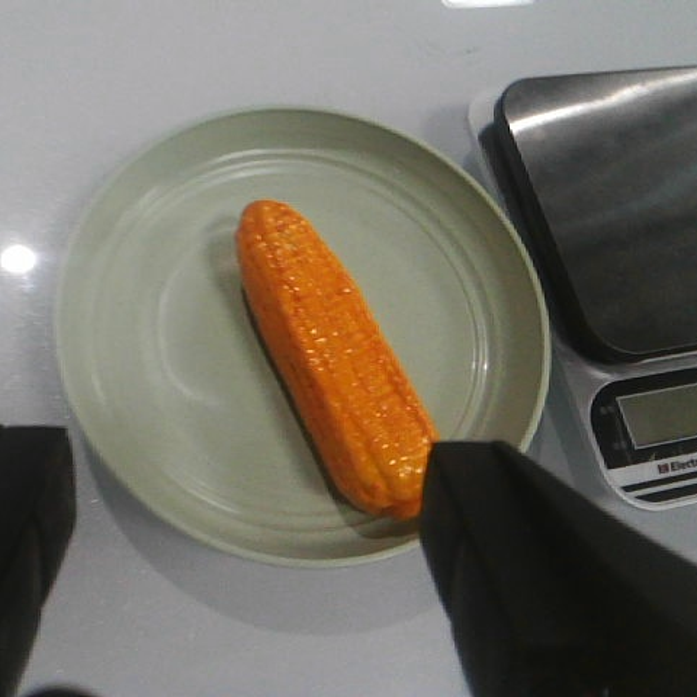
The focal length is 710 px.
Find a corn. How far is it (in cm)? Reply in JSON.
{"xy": [330, 352], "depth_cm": 25.9}
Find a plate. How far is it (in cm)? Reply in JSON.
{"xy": [153, 334], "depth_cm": 29.3}
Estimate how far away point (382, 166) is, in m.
0.33
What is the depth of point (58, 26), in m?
0.36
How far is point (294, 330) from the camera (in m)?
0.26
